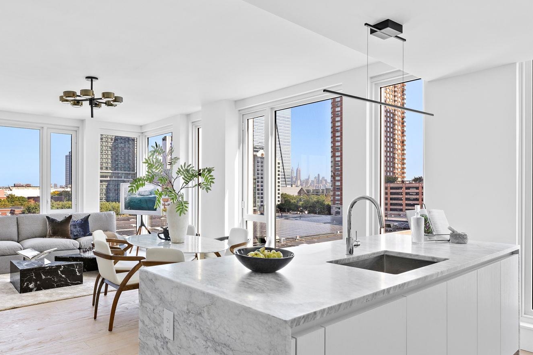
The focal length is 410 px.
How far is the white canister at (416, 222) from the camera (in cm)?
312.1
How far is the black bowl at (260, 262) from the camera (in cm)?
187.3
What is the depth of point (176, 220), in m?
4.125
